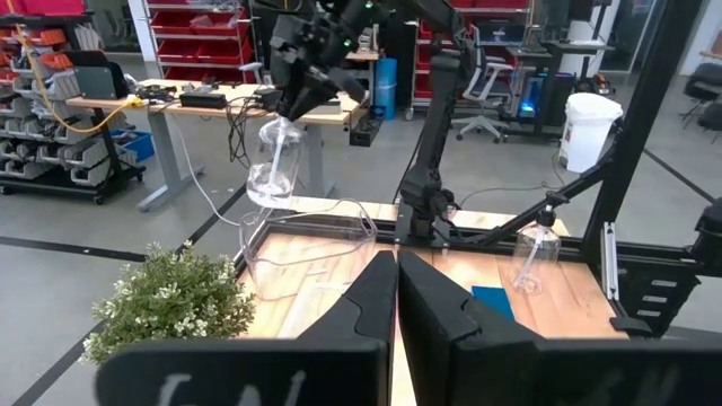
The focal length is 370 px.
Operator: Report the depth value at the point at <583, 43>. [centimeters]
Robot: 347.1
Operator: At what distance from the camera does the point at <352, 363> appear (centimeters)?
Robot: 3.4
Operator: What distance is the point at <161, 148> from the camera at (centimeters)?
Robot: 271.9
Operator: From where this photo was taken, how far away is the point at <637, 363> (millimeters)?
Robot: 34
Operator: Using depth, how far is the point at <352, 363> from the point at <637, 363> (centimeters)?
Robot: 2.7
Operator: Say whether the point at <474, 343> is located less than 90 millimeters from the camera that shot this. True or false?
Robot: true
